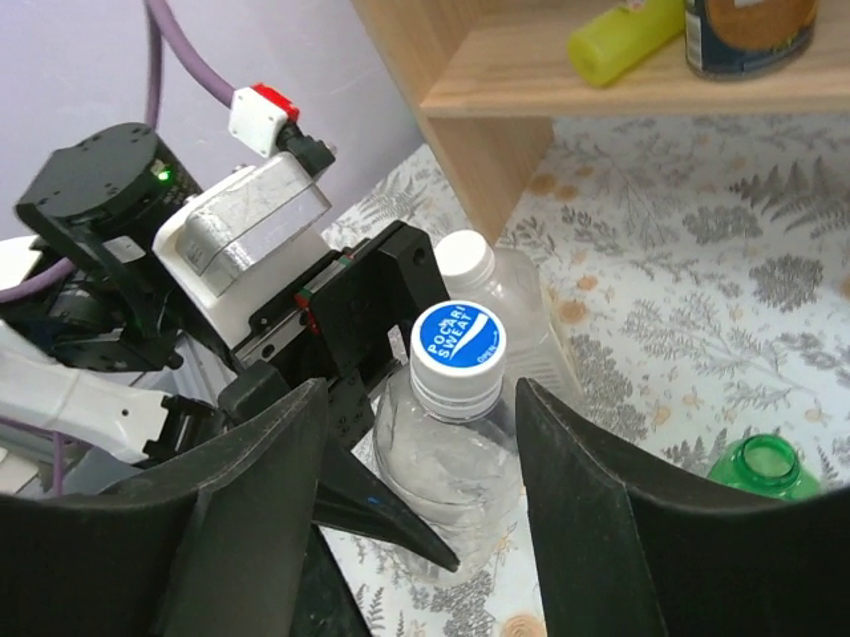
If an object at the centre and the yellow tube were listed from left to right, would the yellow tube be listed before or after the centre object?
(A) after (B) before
(A)
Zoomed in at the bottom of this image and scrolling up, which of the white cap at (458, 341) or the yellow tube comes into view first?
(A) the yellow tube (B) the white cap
(B)
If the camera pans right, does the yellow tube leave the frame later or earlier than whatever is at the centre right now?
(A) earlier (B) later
(B)
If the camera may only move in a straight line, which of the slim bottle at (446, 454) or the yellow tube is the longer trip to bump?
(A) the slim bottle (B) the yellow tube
(B)
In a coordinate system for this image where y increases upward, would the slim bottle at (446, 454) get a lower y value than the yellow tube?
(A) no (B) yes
(B)
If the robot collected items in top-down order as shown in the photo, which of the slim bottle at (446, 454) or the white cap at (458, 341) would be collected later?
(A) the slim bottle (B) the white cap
(A)
